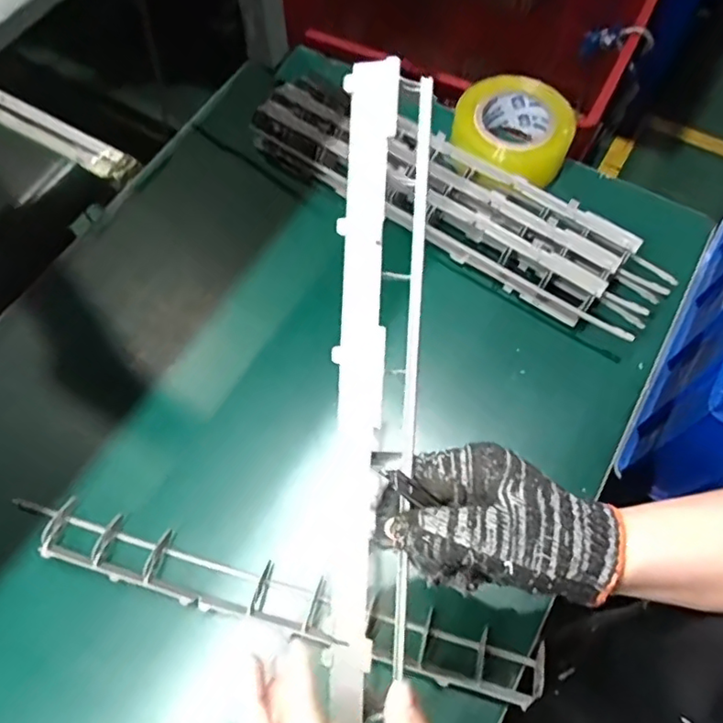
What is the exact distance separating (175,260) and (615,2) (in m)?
1.23

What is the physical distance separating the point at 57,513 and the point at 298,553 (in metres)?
0.21

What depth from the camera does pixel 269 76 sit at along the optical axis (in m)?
0.75

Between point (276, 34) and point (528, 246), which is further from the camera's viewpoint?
point (276, 34)

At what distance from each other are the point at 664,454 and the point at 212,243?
588mm

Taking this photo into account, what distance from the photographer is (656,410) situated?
792 millimetres

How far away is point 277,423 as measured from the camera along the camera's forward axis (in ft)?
1.78

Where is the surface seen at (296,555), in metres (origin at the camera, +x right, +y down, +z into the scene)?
(-0.057, 0.171, 0.513)

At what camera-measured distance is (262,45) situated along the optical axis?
0.74m

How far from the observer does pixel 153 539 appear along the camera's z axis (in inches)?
20.03

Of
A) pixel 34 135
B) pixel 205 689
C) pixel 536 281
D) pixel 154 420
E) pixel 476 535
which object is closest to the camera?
pixel 476 535

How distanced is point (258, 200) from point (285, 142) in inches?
2.77

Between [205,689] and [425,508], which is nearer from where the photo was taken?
[425,508]

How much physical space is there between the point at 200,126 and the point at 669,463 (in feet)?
2.33

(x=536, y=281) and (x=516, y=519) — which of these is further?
(x=536, y=281)

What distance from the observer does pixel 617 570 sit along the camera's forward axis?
0.29 meters

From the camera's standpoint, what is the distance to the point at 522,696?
449 millimetres

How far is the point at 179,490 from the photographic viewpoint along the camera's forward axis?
530 millimetres

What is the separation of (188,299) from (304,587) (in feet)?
1.01

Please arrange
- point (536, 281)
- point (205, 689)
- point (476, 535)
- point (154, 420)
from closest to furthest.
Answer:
point (476, 535)
point (205, 689)
point (154, 420)
point (536, 281)

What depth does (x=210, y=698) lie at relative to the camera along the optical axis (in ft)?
1.53

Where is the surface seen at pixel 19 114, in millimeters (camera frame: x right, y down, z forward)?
(-416, -301, 728)

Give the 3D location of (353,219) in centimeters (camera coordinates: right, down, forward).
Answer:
(-0.4, -6.6, 27.6)
